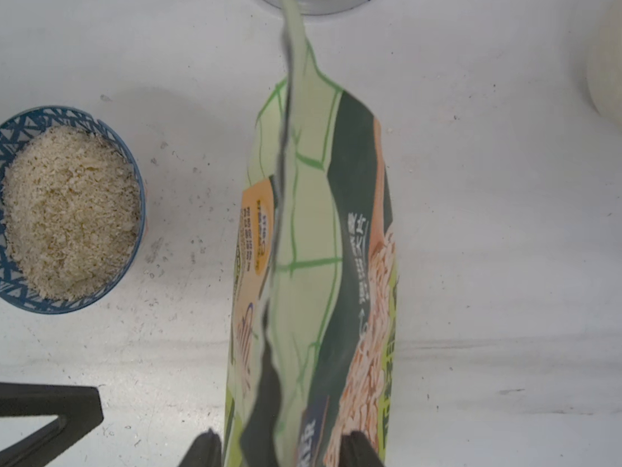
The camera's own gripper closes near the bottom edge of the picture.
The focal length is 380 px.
- The oats seen at (70, 210): offset from the fingertips, in the hand frame? (Unit: cm) A rough figure will do.
- 13 centimetres left; 0 centimetres up; 15 centimetres forward
- what sideways move puts the gripper in line with the cream bowl seen at (606, 76)? (Unit: cm) A rough figure will do.
- 18 centimetres right
